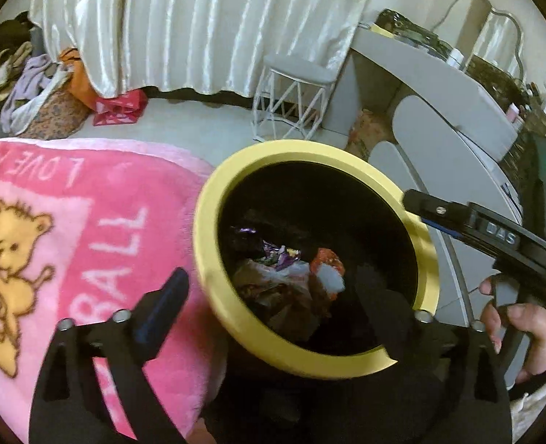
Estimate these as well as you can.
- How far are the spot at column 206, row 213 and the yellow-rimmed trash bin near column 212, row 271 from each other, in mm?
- Approximately 51mm.
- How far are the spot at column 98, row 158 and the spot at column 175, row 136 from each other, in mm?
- Approximately 940mm.
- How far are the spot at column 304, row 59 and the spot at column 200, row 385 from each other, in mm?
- Approximately 1293mm.
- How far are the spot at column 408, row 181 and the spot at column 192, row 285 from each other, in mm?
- Approximately 622mm.
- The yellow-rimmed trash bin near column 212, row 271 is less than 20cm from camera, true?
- yes
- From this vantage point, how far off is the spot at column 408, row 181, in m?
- Its depth is about 0.557m.
